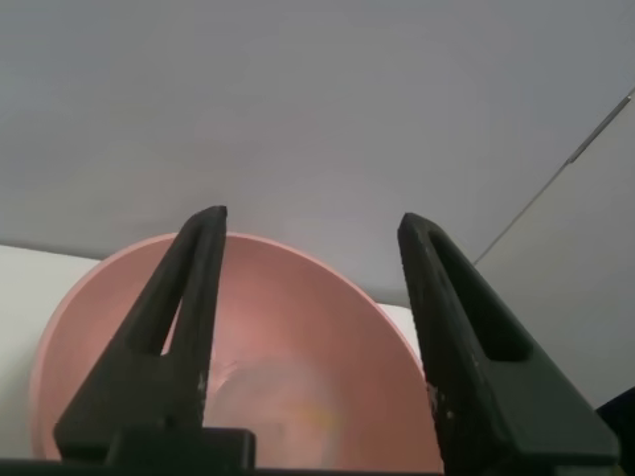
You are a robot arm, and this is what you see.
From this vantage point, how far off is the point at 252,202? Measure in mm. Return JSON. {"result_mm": 249}
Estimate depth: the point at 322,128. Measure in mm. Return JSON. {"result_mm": 227}
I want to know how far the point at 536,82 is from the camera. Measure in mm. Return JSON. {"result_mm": 239}
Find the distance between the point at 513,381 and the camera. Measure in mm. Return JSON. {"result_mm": 84}
